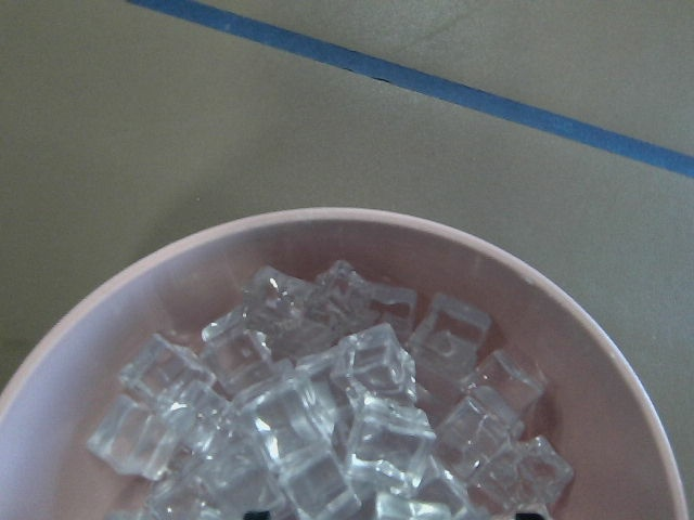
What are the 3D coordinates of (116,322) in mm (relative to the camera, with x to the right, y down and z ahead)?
(-69, 19, 150)

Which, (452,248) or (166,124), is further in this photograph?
(166,124)

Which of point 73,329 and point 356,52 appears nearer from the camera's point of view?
point 73,329

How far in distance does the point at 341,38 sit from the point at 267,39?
0.117 ft

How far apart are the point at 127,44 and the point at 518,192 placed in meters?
0.200

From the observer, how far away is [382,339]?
0.586 ft

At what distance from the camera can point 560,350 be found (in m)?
0.160

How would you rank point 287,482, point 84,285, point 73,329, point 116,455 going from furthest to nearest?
point 84,285
point 116,455
point 287,482
point 73,329

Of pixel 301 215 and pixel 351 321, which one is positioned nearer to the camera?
pixel 301 215

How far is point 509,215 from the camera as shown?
24.3 cm

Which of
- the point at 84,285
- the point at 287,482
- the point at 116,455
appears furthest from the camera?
the point at 84,285

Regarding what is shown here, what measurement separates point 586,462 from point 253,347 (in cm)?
12.6

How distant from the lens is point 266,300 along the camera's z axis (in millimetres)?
186

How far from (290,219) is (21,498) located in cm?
11.8

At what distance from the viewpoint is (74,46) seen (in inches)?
9.31

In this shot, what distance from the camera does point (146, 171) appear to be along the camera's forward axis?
0.774 ft

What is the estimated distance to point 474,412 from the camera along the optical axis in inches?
7.15

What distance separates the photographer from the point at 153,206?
23.5cm

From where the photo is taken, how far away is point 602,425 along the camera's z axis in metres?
0.160

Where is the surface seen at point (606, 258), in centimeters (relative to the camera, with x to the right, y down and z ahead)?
(12.6, 0.0, 24.5)

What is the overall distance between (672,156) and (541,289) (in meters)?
0.164

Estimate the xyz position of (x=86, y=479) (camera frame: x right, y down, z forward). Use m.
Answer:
(-0.094, 0.079, 0.179)

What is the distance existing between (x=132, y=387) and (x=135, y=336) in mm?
24
